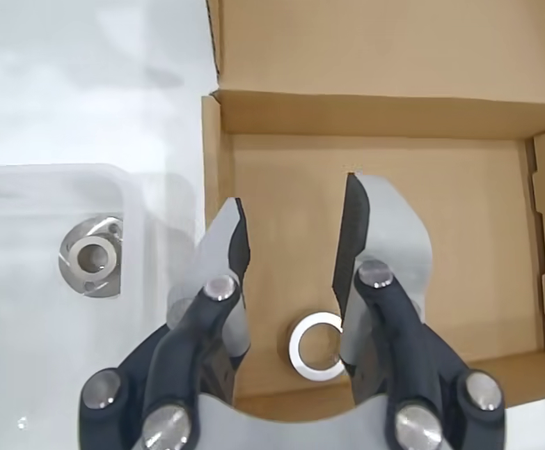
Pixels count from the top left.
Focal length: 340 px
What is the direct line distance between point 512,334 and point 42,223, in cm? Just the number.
39.8

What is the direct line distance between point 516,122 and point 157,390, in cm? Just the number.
32.6

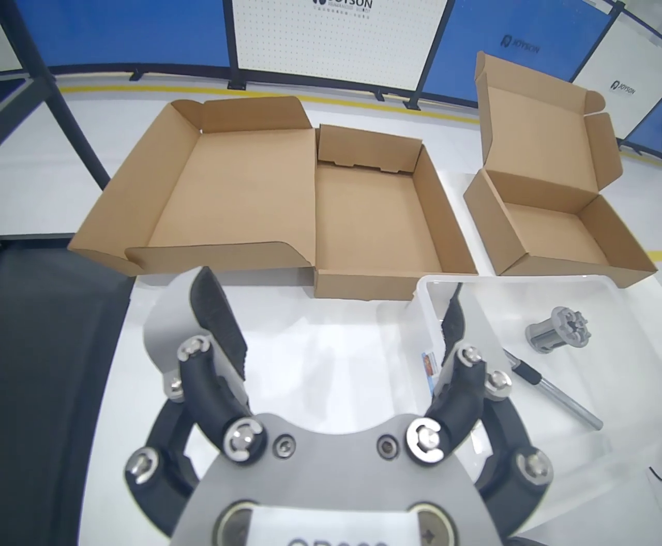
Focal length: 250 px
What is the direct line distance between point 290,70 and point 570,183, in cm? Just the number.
210.2

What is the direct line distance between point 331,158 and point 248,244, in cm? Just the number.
33.3

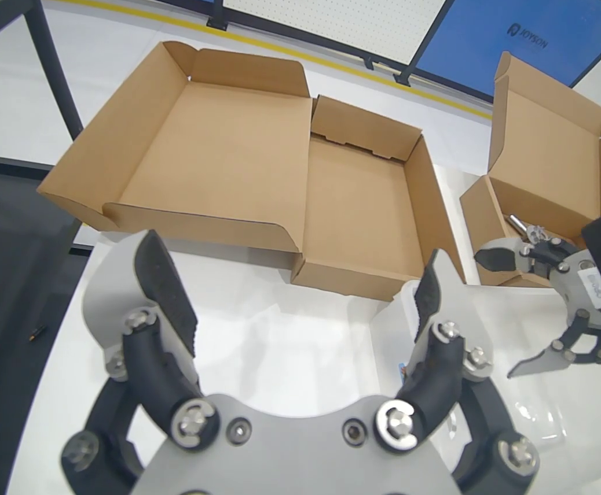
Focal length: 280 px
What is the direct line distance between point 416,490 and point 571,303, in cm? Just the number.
27.6

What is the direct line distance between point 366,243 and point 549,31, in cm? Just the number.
281.1

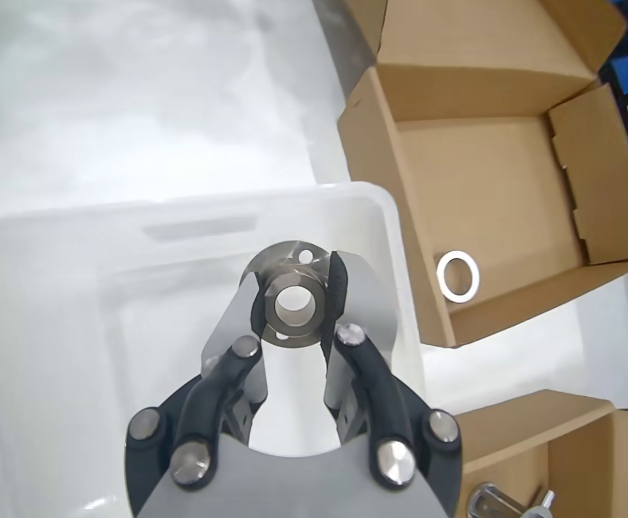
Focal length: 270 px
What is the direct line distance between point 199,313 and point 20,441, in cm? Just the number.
14.6

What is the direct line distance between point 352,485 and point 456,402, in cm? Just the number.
26.7

